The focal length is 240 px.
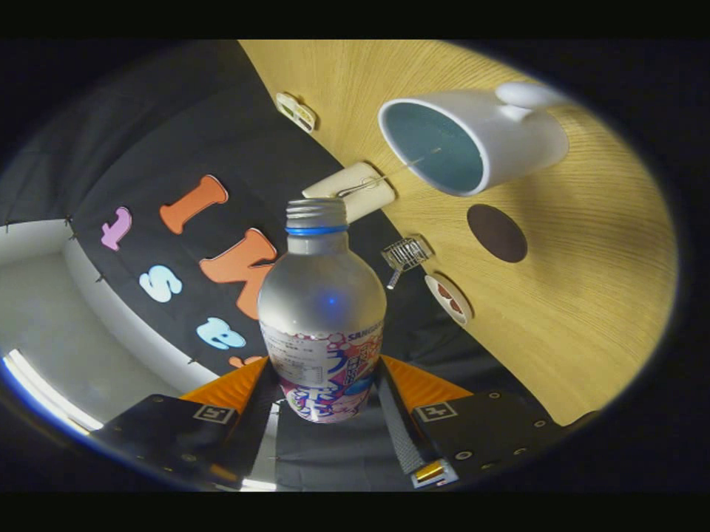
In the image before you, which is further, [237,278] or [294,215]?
[237,278]

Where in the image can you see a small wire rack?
(406, 253)

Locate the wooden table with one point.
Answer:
[579,295]

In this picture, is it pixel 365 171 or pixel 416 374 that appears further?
pixel 365 171

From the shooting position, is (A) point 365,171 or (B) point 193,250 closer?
(A) point 365,171

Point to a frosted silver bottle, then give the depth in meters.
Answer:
[321,303], 0.095 meters

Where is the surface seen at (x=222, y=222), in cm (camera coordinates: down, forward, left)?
(-17.1, 69.3, 42.3)

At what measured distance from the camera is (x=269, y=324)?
10.0 centimetres

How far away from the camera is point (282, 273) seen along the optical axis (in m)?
0.102

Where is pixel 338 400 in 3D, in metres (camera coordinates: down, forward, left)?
(0.084, 0.113, 0.006)

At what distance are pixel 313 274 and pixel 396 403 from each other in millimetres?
77

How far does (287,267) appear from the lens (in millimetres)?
102

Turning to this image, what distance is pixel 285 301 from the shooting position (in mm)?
96

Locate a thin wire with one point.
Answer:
[352,190]

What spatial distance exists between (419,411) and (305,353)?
57mm

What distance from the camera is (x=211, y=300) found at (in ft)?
2.578

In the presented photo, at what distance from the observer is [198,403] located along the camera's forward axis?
65mm

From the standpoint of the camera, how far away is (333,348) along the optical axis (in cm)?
9.8

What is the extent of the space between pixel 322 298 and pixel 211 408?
69 millimetres

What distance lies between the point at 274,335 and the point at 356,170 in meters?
0.396

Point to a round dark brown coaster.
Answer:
(496, 233)

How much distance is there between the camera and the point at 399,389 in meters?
0.101

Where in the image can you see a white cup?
(475,140)
